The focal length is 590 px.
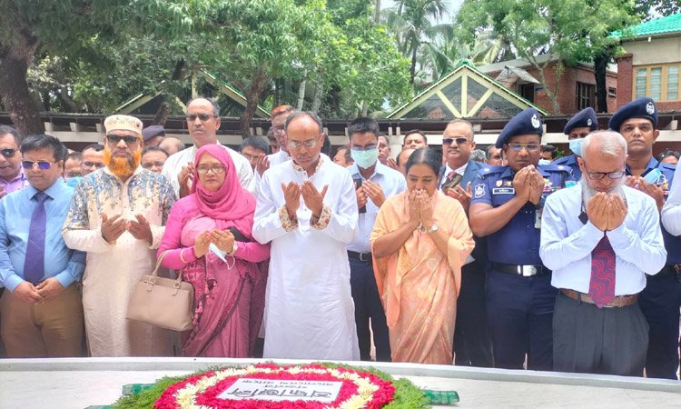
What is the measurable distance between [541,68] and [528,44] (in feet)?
7.14

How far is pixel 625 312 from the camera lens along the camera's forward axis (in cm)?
296

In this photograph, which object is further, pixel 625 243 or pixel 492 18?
pixel 492 18

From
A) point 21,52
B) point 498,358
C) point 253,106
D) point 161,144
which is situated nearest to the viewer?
point 498,358

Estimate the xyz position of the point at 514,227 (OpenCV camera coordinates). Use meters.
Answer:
(1.02, 0.14, 3.48)

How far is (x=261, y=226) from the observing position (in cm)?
341

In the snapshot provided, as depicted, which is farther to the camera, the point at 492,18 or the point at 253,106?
the point at 492,18

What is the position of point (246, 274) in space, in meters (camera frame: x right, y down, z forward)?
(-0.57, 0.42, 3.58)

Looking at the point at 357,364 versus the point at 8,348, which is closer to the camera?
the point at 357,364

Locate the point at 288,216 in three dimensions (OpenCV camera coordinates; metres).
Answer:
(-0.30, 0.07, 3.35)

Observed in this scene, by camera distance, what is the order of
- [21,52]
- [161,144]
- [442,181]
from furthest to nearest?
[21,52] → [161,144] → [442,181]

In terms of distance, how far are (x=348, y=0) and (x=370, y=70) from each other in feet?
20.9

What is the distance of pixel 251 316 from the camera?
368 centimetres

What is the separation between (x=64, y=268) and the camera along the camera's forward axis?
3.71 meters

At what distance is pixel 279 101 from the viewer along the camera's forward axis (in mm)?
19922

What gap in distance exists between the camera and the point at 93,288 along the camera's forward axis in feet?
11.8

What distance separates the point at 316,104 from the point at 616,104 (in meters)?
11.8

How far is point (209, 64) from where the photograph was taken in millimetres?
12773

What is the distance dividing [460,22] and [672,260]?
1950cm

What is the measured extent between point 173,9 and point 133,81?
18.8ft

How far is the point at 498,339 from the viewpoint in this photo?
354 cm

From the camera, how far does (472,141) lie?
14.0 ft

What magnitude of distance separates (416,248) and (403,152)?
5.83 ft
